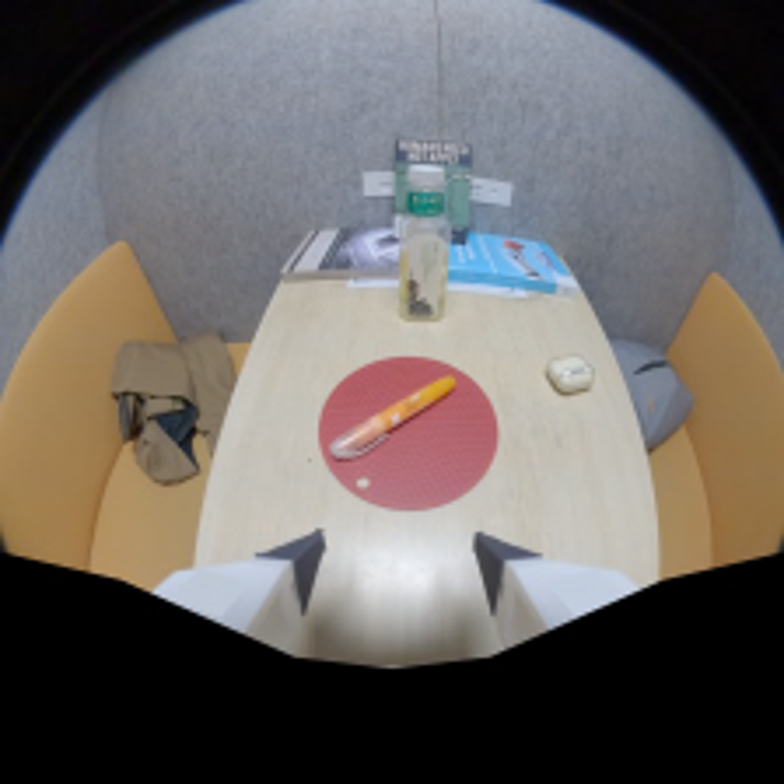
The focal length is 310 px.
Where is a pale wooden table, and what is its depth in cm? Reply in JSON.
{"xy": [561, 491], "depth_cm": 24.2}
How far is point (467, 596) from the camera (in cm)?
19.1
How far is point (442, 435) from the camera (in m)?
0.282
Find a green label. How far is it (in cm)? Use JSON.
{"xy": [425, 204], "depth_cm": 27.9}
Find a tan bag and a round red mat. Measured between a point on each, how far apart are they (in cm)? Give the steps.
Tan bag: pixel (166, 400), depth ≈ 56.1 cm
Round red mat: pixel (439, 463), depth ≈ 26.5 cm
Gap across the image ≈ 56.2 cm
Depth gap = 56.1 - 26.5 = 29.6 cm
Distance = √(gap across the image² + depth gap²) = √(56.2² + 29.6²) = 63.5 cm
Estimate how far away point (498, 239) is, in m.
0.535
